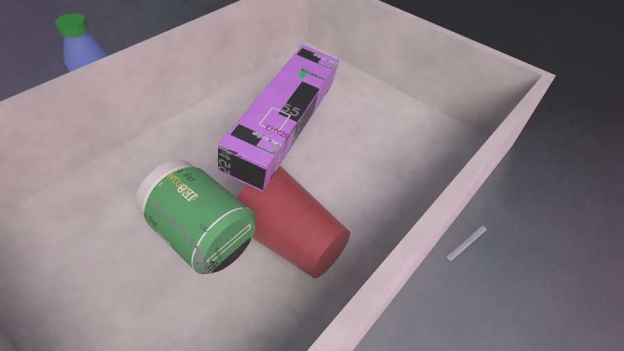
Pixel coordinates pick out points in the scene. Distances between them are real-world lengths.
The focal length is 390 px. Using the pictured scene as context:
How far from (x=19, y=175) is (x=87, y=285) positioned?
155mm

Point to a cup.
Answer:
(295, 224)

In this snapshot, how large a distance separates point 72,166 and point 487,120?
0.56 metres

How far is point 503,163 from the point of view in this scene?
541mm

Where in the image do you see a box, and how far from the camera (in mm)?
(276, 118), 390 mm

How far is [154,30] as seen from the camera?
71.8 cm

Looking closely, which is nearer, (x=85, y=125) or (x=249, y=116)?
(x=249, y=116)

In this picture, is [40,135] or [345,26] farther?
[345,26]

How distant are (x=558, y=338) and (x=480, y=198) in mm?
174

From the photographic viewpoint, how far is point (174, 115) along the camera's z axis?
564 millimetres

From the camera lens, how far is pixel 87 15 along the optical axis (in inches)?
29.10

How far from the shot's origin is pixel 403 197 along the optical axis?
489 mm

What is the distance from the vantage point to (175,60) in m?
0.51

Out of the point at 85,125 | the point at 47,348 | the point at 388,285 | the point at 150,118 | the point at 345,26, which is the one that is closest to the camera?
the point at 388,285

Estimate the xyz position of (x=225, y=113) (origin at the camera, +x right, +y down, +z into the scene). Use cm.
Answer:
(-12.6, -9.0, 57.4)

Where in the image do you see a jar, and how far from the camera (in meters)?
(196, 216), 0.329 meters

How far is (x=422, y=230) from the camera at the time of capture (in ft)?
1.04

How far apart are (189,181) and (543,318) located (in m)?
0.38

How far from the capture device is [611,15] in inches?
33.50

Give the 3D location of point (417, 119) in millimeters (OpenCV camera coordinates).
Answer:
(159, -84, 588)
